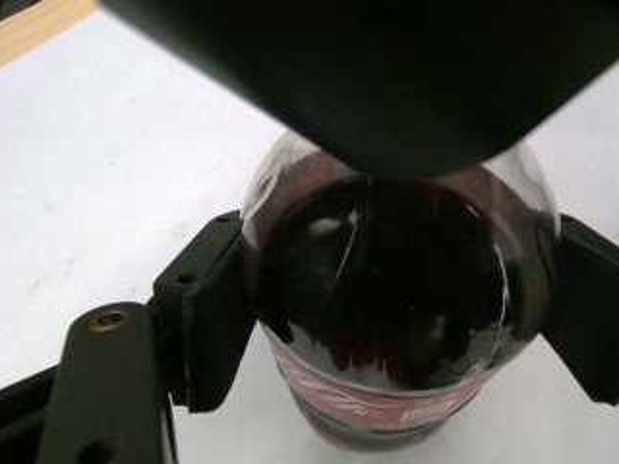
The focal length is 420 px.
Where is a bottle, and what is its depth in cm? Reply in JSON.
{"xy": [401, 269], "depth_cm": 7.0}
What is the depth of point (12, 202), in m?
0.249
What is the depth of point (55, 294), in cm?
21.9
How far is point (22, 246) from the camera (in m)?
0.233
